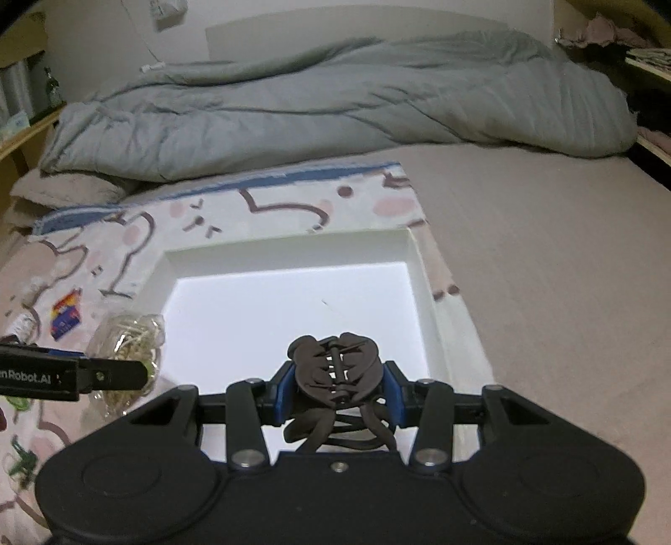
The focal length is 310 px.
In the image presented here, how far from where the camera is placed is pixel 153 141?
23.94 inches

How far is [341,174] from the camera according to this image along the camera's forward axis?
53.2 cm

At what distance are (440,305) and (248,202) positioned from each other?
353 mm

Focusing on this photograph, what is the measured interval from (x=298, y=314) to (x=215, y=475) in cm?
28.3

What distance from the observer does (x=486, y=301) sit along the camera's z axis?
0.34m

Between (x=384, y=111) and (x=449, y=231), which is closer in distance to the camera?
(x=449, y=231)

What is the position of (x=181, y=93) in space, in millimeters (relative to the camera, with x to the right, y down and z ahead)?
(-475, -584, 697)

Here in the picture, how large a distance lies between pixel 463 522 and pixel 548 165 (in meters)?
0.80

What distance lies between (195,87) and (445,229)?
86.2 cm

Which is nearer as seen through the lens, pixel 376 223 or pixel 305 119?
pixel 376 223

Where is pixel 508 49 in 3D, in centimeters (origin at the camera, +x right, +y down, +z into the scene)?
(56.2, -81.1, 69.8)

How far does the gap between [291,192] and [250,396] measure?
0.46 metres

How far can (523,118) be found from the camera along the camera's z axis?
23.38 inches

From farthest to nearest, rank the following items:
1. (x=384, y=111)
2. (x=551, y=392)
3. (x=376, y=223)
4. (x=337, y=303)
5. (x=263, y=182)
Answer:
(x=384, y=111) > (x=263, y=182) > (x=376, y=223) > (x=337, y=303) > (x=551, y=392)

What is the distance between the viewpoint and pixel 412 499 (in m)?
0.04

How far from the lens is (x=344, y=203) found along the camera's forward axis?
48.1 cm

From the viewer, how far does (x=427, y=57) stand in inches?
28.08

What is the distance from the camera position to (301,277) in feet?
1.22

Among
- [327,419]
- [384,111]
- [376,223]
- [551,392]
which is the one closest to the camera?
[327,419]

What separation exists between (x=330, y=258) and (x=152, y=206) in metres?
0.40

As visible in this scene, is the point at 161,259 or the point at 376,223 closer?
the point at 161,259

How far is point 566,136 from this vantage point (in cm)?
59.0

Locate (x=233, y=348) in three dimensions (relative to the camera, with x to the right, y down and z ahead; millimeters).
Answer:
(-112, 59, 306)
